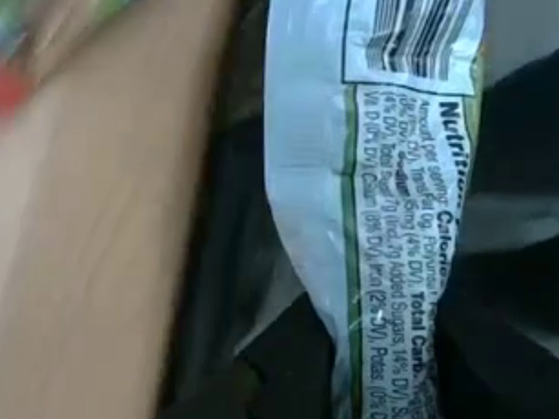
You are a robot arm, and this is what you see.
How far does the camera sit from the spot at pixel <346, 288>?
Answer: approx. 3.2 inches
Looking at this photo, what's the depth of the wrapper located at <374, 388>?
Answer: approx. 3.2 inches
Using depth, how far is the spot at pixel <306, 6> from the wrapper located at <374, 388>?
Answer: approx. 2.1 inches
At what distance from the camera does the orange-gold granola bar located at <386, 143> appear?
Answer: approx. 3.2 inches
